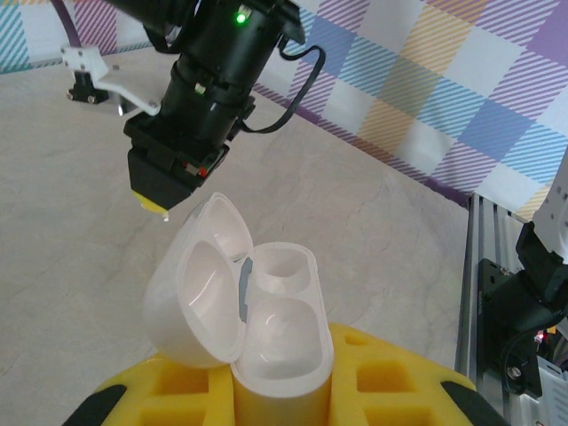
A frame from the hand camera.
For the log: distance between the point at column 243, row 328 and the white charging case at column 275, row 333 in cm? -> About 0.7 cm.
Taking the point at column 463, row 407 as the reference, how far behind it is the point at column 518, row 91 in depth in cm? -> Something like 53.3 cm.
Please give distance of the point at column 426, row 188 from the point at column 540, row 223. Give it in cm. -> Estimated: 29.1 cm.
